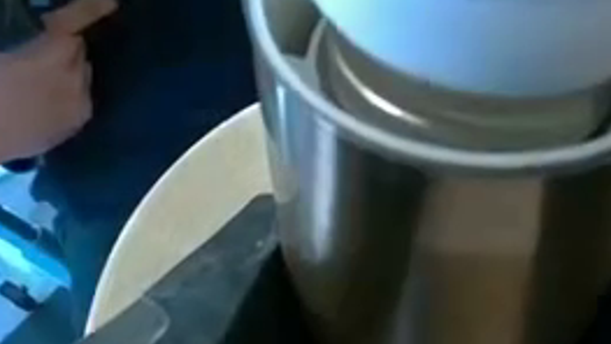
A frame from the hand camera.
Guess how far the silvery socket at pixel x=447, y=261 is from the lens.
67 mm
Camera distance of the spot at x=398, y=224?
65 mm
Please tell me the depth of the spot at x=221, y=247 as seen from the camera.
86 mm
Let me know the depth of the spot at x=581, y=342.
87 mm
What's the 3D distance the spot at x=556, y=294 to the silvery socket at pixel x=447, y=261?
13 mm
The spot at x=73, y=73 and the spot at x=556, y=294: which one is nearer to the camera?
the spot at x=556, y=294
